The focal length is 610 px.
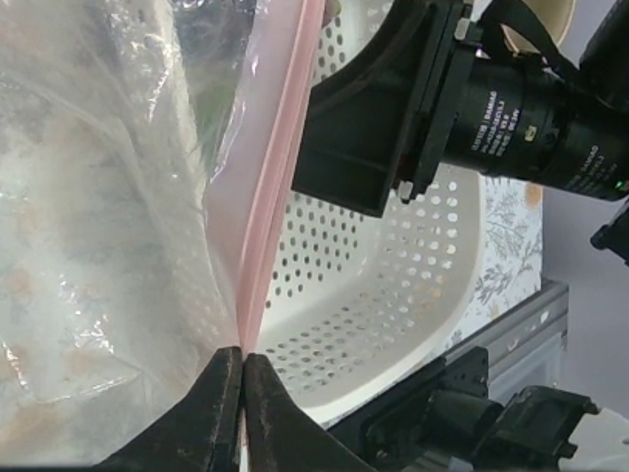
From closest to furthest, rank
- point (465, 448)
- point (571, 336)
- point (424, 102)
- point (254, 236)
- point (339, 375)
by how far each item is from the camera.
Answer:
point (254, 236) → point (424, 102) → point (339, 375) → point (465, 448) → point (571, 336)

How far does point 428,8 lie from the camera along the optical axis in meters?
0.28

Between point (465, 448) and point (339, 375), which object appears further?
point (465, 448)

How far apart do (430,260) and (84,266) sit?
0.864 feet

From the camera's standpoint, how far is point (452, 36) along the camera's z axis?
0.929 ft

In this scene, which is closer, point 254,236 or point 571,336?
point 254,236

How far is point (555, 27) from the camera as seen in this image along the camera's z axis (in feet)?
1.86

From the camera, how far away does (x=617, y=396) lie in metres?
0.78

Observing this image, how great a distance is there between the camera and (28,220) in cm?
30.1

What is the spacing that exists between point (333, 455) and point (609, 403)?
2.695 ft

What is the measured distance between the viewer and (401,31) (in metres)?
0.29

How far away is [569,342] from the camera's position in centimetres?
80.5

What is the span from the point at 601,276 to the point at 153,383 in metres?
0.59

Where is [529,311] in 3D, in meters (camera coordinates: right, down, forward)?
(0.249, 0.090, 0.731)

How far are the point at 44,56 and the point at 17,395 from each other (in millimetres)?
176

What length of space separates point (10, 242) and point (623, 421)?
17.78 inches

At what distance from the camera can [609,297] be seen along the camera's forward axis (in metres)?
0.76

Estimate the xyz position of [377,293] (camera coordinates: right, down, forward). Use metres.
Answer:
(0.048, 0.045, 0.477)

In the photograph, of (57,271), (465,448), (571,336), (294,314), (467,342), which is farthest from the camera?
(571,336)

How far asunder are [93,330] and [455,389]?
386 mm

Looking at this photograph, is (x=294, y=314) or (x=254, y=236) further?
(x=294, y=314)

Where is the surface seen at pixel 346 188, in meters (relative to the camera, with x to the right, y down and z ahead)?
(0.016, -0.023, 0.312)

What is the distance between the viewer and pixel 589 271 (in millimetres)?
766
